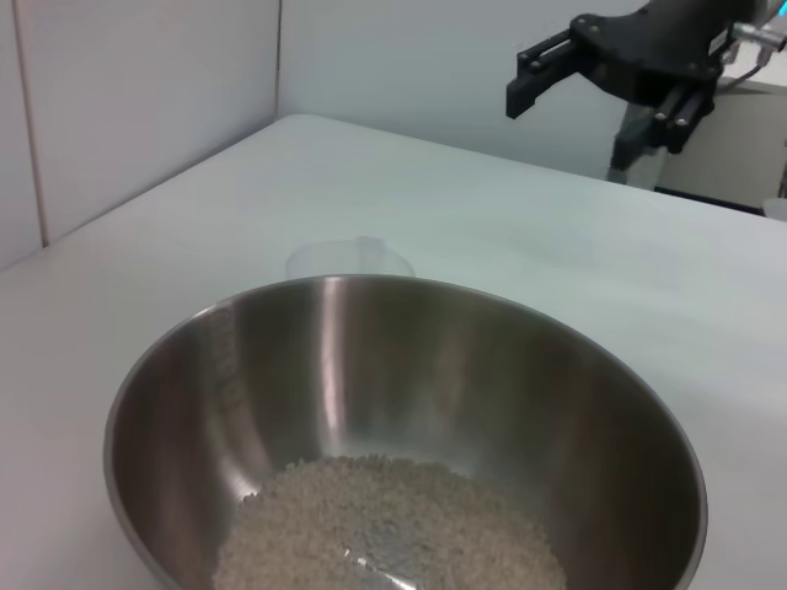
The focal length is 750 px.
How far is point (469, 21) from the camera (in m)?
0.773
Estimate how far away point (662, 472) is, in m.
0.291
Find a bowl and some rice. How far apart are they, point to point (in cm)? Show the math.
Bowl: pixel (308, 369), depth ≈ 37.2 cm
Rice: pixel (342, 523), depth ≈ 34.8 cm
Gap in the image plane ≈ 7.1 cm
Depth gap = 37.2 − 34.8 = 2.4 cm
Straight-line distance = √(gap in the image plane² + depth gap²) = √(7.1² + 2.4²) = 7.5 cm
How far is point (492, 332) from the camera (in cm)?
37.1
